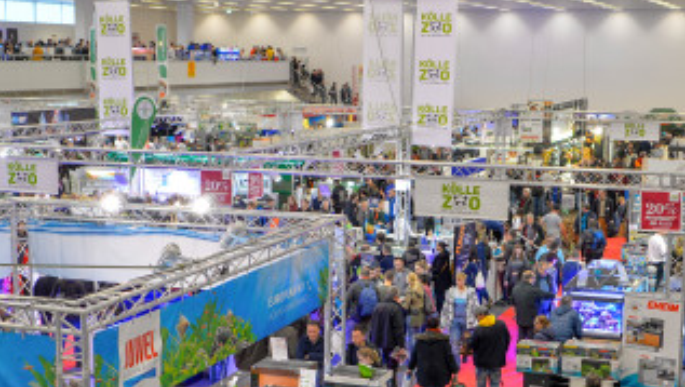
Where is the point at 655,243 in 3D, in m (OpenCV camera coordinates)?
(4.90, 0.78, 16.42)

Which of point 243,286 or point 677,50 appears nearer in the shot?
point 243,286

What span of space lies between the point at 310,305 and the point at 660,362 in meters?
3.83

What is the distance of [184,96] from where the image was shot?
30.1 meters

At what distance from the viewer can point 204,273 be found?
28.9 feet

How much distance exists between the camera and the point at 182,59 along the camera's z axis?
3060cm

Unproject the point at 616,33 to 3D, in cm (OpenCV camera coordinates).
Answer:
(939, -546, 3631)

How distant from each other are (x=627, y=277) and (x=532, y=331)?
2.55 meters

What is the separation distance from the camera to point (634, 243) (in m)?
18.0

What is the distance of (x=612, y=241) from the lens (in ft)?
77.2

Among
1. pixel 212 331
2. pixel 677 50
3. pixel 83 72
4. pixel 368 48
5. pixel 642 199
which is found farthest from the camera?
pixel 677 50

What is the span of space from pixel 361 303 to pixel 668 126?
18.4 meters

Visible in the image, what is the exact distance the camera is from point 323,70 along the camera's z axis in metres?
41.1

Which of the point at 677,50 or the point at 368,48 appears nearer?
the point at 368,48

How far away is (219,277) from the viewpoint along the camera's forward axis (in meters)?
9.05

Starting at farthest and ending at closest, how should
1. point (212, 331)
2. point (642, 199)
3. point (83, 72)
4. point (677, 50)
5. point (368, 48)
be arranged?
point (677, 50) → point (83, 72) → point (368, 48) → point (642, 199) → point (212, 331)

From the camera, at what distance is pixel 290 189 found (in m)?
21.3

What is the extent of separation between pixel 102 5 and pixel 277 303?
6622mm

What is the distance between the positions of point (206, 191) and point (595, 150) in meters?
14.2

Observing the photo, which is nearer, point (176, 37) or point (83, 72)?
point (83, 72)

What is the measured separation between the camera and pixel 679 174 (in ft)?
38.4

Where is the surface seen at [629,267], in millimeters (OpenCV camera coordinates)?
(4548, 1163, 16619)

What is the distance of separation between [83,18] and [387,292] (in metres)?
20.9
